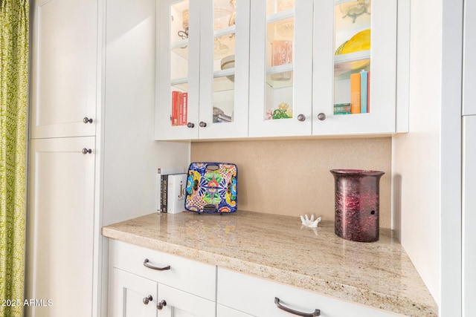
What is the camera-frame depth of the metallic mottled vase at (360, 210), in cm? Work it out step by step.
Opposite edges: (356, 169), (356, 241)
Actual size across the line of sight ≈ 28.9 cm
Apparent size = 241 − 169 = 72 px
Focal length ≈ 250 px
Distance = focal length × actual size ÷ apparent size = 250 × 28.9 ÷ 72 = 100.3 cm
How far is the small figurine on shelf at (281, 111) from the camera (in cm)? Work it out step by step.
Opposite edges: (271, 112), (292, 112)
Actual size across the line of sight ≈ 9.3 cm
Apparent size = 292 − 271 = 21 px
Distance = focal length × actual size ÷ apparent size = 250 × 9.3 ÷ 21 = 110.7 cm
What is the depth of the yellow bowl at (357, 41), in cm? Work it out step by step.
Opposite edges: (342, 48), (370, 43)
Actual size across the line of sight ≈ 11.5 cm
Apparent size = √((370 − 342)² + (48 − 43)²) = 28 px
Distance = focal length × actual size ÷ apparent size = 250 × 11.5 ÷ 28 = 102.7 cm
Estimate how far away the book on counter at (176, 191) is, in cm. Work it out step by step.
Opposite edges: (177, 174), (176, 213)
Actual size across the line of sight ≈ 23.7 cm
Apparent size = √((177 − 176)² + (213 − 174)²) = 39 px
Distance = focal length × actual size ÷ apparent size = 250 × 23.7 ÷ 39 = 151.9 cm
